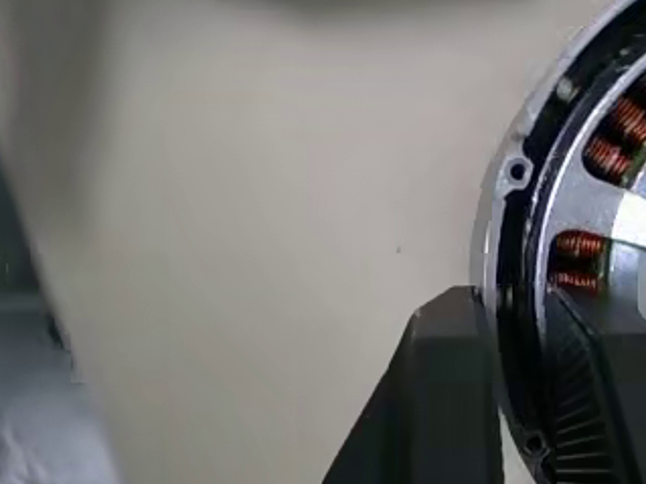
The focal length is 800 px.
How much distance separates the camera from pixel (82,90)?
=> about 14.3 cm
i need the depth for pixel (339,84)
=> about 13.5 cm
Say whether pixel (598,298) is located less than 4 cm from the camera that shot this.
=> no
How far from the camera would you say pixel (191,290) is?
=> about 13.8 cm
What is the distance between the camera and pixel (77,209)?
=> about 14.3 cm
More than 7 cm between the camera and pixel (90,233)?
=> yes
